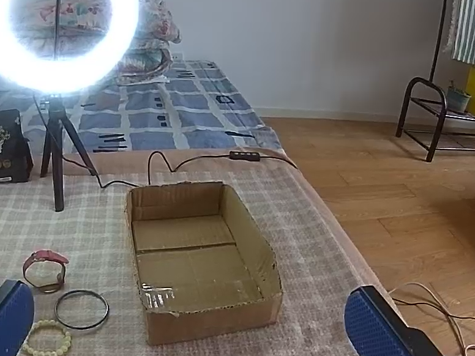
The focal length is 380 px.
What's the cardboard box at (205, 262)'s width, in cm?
19.0 cm
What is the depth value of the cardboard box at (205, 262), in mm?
541 mm
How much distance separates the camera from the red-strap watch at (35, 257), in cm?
46.3 cm
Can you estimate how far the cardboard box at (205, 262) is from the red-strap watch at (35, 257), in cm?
24.1 cm
